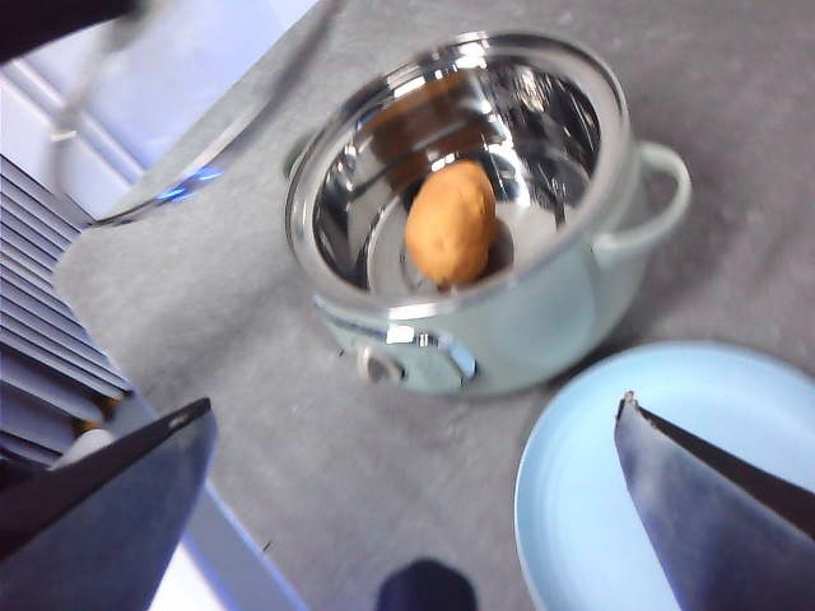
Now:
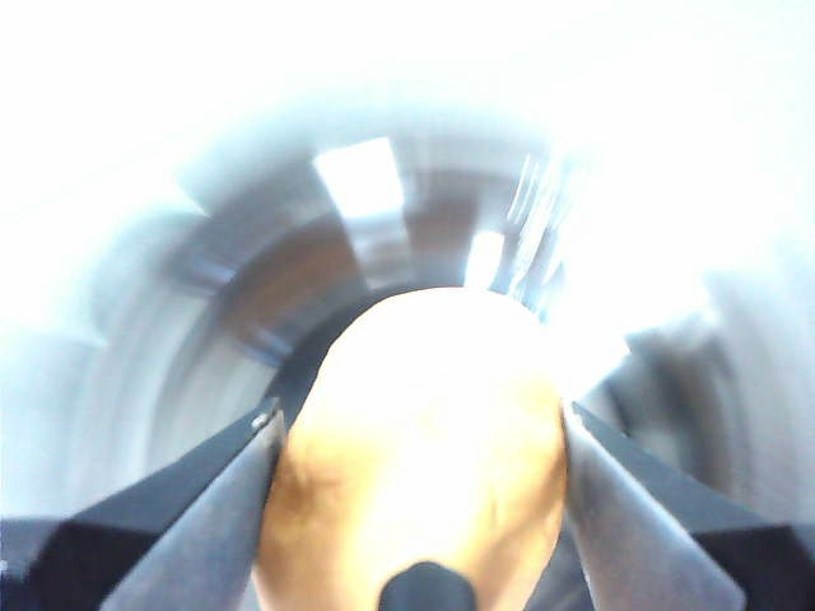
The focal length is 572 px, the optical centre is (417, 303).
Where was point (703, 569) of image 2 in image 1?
on the gripper
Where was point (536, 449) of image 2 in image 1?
moved
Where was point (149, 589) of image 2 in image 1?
on the gripper
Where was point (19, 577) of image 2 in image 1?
on the gripper
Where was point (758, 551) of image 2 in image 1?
on the gripper
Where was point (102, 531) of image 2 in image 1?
on the gripper
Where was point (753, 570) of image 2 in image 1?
on the gripper
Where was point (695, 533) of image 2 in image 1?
on the gripper
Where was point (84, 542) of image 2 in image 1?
on the gripper
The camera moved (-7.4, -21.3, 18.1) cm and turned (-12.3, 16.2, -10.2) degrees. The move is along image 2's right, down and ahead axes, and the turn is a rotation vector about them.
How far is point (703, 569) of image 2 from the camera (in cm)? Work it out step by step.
Same point in image 1: it moves with the camera, so can't triangulate
Estimated depth ≈ 7.5 cm
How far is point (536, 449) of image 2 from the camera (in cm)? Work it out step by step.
Same point in image 1: it moved, so can't triangulate
Estimated depth ≈ 10.9 cm
